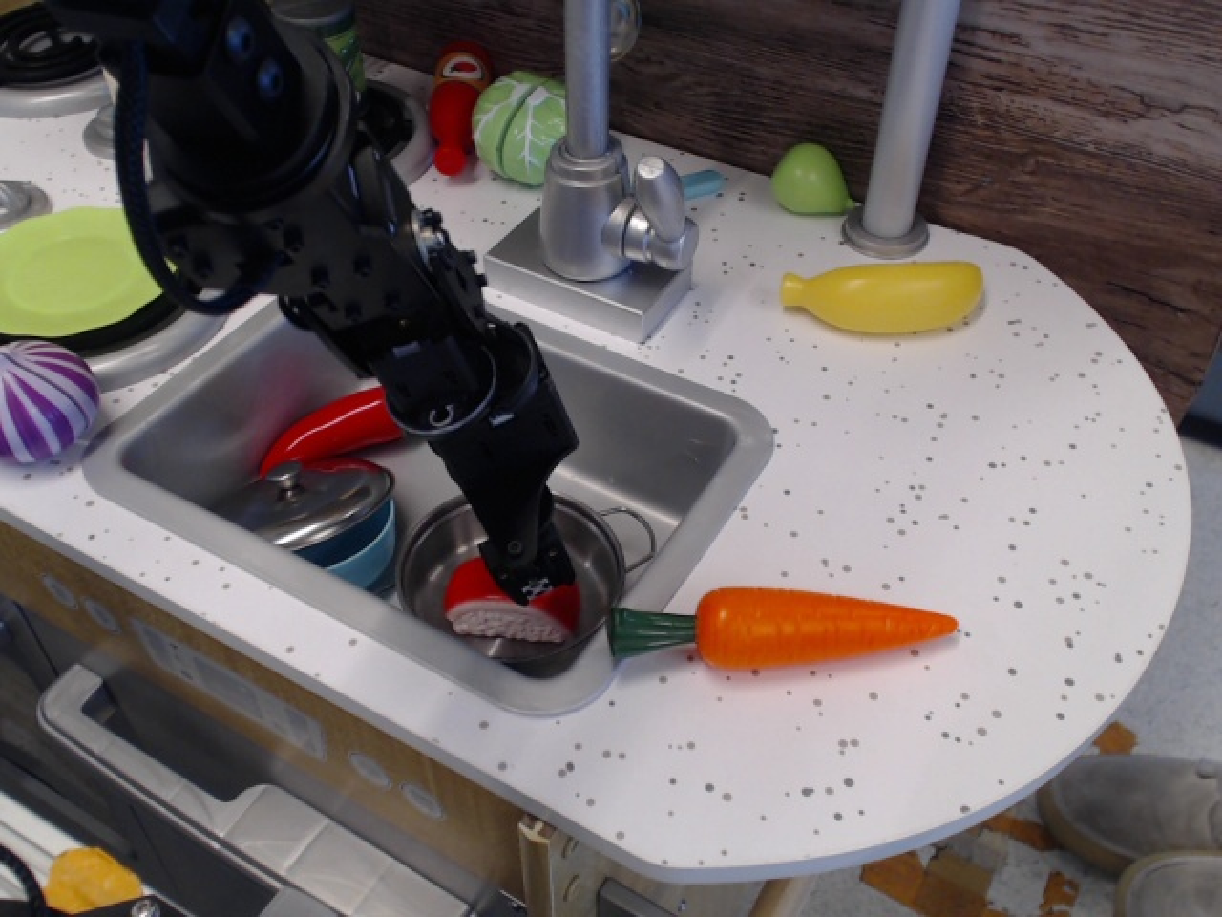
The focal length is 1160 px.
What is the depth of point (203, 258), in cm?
28.7
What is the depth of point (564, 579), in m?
0.460
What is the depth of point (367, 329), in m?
0.364
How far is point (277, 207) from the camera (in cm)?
26.1
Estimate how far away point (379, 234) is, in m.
0.295
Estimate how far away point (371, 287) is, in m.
0.321
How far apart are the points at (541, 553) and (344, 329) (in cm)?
10.9
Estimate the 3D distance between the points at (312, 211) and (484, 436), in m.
0.135
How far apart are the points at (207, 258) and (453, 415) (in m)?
0.112
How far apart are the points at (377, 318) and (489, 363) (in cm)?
4.3
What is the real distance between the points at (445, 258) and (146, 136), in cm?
9.5
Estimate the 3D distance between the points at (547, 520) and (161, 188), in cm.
19.7
